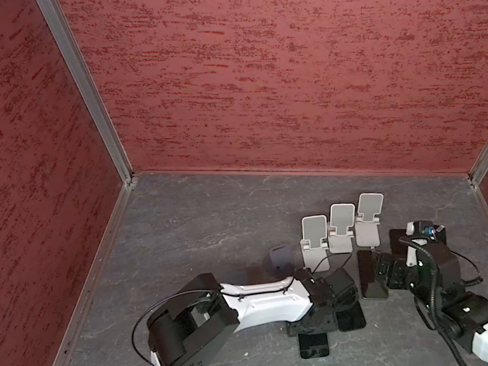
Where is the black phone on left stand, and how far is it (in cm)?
(364, 276), 98.0 cm
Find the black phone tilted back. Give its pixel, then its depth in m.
(358, 319), 0.904 m
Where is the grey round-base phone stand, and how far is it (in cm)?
(280, 258), 95.5 cm
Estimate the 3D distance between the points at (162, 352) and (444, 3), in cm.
91.7
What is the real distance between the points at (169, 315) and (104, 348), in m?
0.489
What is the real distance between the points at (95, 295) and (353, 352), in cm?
68.5
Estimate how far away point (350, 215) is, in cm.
101.2
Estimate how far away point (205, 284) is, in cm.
51.5
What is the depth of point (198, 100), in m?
1.043
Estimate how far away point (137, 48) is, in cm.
92.8
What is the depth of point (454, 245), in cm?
106.6
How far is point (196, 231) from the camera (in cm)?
109.0
